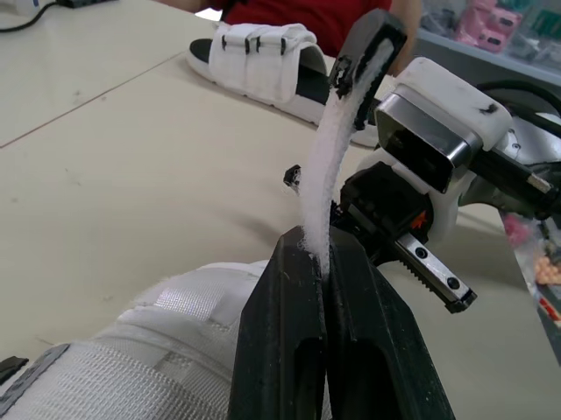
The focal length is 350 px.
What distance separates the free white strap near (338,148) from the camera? 7.1 cm.
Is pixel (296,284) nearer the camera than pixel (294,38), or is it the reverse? Pixel (296,284).
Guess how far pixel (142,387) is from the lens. 8.2 cm.
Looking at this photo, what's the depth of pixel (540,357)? 20.7 cm.
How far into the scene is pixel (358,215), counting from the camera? 17.5 cm.
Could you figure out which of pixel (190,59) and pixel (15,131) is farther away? Pixel (190,59).
